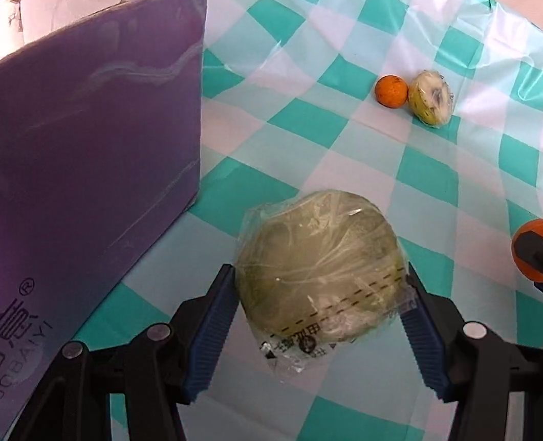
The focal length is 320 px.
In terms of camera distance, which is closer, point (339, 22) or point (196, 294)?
point (196, 294)

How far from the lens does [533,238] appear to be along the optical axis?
14.0 centimetres

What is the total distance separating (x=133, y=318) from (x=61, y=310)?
37 millimetres

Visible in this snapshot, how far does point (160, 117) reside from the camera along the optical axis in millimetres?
115

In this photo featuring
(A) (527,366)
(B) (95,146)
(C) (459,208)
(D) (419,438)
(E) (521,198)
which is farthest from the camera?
(E) (521,198)

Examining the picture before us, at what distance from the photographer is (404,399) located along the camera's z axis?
0.123m

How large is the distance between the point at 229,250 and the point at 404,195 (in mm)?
135

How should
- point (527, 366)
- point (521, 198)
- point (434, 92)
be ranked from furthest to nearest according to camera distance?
point (434, 92) → point (521, 198) → point (527, 366)

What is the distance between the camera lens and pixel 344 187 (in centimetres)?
21.3

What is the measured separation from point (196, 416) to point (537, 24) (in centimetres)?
88.1

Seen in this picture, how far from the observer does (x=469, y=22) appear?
0.274 m

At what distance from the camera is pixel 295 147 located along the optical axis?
235 mm

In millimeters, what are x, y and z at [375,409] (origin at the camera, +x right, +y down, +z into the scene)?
(44, 87, 120)

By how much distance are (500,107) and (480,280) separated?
257 mm

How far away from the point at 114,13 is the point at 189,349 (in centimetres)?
9.1

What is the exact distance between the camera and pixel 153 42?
88mm

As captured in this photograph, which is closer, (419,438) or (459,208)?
(419,438)

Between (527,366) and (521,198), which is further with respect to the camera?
(521,198)

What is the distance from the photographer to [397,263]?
0.100 meters

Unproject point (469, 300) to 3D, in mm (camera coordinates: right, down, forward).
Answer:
(120, 53, 164)

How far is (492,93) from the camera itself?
0.973 feet

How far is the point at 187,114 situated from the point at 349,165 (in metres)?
0.139

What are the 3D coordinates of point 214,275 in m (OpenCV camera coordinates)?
(-0.029, 0.028, 0.156)
